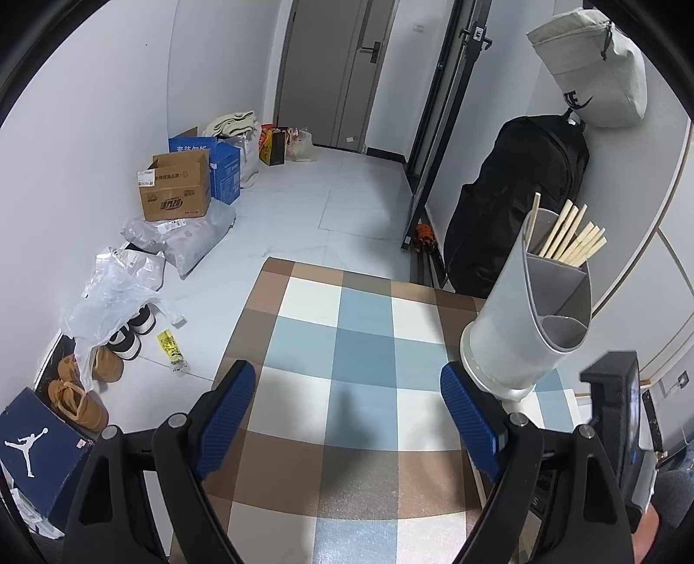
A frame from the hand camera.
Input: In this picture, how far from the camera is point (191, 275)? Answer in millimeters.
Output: ~810 mm
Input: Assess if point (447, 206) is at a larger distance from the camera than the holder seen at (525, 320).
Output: yes
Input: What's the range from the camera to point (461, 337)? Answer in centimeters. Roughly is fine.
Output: ~30 cm
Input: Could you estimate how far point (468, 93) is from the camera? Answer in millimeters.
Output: ~851 mm
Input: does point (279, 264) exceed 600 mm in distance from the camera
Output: no
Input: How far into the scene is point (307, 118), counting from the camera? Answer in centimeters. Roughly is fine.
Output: ~193 cm
